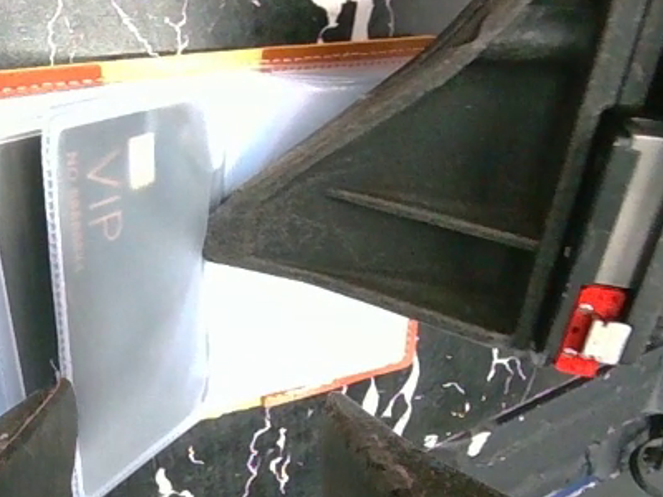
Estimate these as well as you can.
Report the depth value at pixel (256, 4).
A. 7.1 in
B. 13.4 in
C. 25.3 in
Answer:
A.
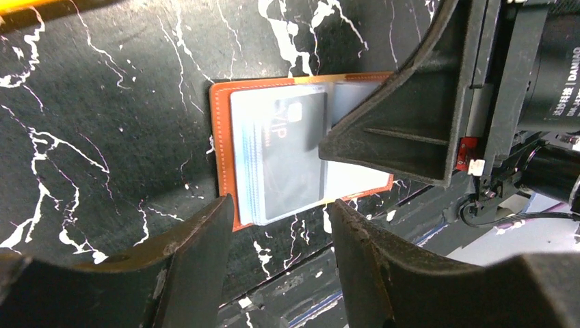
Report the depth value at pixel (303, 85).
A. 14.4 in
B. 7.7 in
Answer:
B.
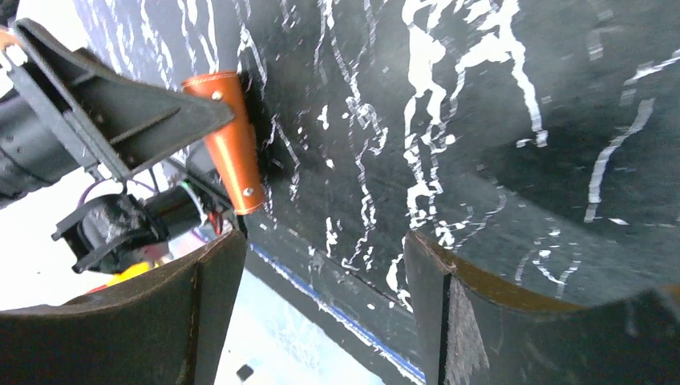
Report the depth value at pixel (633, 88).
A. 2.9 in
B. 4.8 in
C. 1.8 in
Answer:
B.
